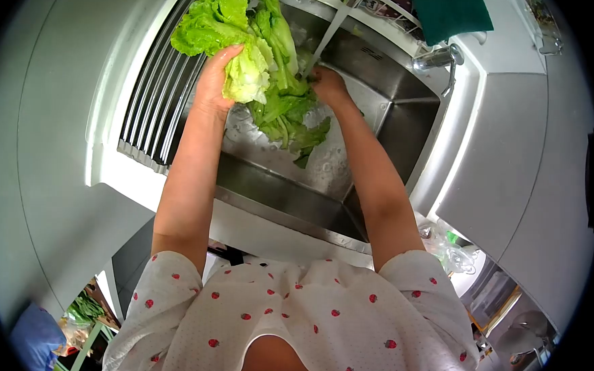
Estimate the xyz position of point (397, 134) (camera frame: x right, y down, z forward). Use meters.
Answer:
(0.296, -0.147, 0.548)

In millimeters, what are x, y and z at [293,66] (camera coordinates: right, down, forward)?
(-4, -171, 262)

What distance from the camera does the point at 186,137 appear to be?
0.798 feet

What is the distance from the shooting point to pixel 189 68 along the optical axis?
0.267m

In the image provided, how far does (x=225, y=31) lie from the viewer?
160 millimetres

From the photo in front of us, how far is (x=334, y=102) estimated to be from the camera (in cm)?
33.9

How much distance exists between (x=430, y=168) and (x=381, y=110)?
234 mm

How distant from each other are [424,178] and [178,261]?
449 millimetres

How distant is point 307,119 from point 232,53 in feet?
1.098

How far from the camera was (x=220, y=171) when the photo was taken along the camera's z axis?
0.549 meters

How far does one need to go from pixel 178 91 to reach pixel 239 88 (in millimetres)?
125

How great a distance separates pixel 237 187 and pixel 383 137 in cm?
44.7

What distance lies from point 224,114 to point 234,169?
0.971 ft

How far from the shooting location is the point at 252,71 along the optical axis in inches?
8.19

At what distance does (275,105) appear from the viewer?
18.43 inches

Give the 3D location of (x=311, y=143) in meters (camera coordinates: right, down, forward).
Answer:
(0.039, -0.108, 0.531)

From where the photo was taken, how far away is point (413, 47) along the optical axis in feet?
0.903

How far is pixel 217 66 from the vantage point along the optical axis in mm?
209
